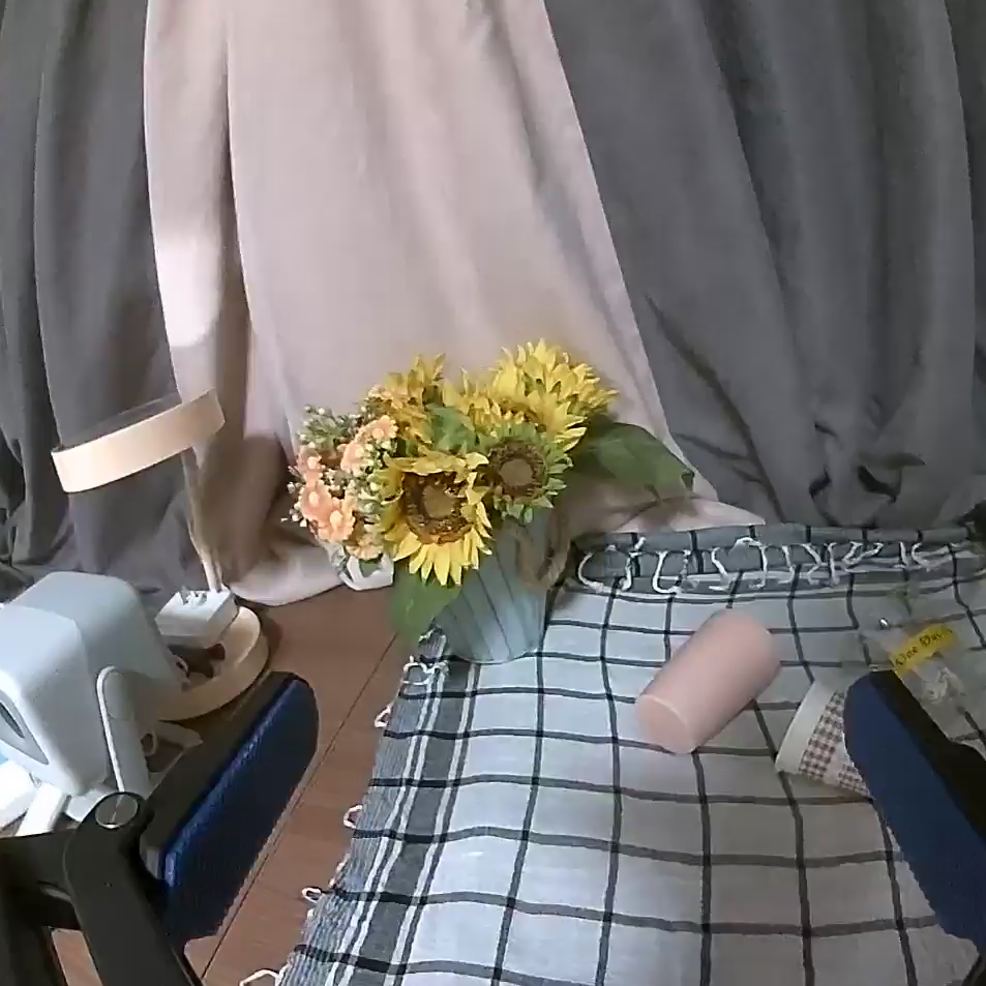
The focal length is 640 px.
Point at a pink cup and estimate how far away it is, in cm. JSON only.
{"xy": [728, 660], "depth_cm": 46.8}
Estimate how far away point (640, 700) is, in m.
0.457
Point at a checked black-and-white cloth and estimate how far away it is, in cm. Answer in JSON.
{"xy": [567, 926], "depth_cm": 32.5}
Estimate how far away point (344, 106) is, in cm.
49.4
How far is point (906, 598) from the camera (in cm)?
59.6
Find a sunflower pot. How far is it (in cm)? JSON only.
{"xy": [498, 614], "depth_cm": 55.9}
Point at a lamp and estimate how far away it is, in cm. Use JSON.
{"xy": [171, 431], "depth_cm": 46.2}
